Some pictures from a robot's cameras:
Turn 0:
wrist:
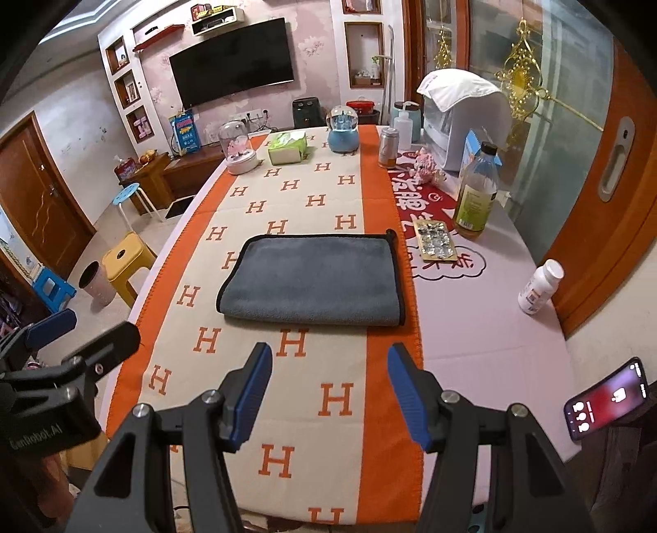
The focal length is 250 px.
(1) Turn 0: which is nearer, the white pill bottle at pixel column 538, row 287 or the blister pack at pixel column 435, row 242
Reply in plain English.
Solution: Should be the white pill bottle.
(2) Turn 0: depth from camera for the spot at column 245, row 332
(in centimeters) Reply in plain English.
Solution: Depth: 37.9 centimetres.
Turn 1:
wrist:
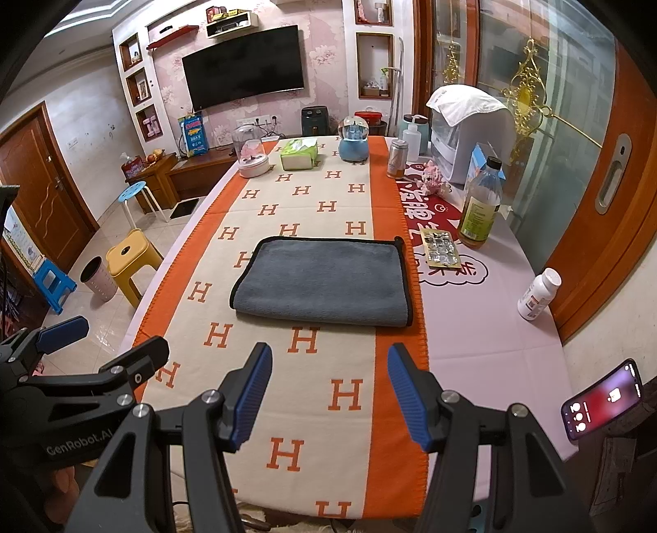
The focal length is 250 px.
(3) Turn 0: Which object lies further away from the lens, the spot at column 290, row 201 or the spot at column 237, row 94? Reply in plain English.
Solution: The spot at column 237, row 94 sits farther back.
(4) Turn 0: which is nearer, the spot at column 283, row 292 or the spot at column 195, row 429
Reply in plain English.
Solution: The spot at column 195, row 429 is closer to the camera.
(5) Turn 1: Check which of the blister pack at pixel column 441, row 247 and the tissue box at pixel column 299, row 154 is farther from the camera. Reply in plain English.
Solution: The tissue box is further.
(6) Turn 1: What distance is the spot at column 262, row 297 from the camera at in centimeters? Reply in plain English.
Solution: Maybe 40.5 centimetres.
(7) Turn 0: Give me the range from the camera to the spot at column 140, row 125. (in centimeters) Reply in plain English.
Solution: The spot at column 140, row 125 sits about 167.6 centimetres away.
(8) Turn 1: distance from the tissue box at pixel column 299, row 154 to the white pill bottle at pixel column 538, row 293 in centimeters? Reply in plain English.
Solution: roughly 71.6 centimetres
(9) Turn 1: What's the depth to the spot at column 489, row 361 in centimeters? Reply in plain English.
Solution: About 32.6 centimetres.
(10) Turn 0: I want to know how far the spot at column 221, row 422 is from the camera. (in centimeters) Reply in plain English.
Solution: The depth is 7.1 centimetres.
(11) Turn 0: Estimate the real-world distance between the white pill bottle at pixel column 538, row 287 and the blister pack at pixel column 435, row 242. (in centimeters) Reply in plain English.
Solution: ~21.7 centimetres
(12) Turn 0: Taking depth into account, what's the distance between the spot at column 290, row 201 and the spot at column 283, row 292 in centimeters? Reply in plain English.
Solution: Best guess: 27.6 centimetres.
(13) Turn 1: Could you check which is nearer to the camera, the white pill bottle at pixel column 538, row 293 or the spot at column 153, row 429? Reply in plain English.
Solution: The spot at column 153, row 429.
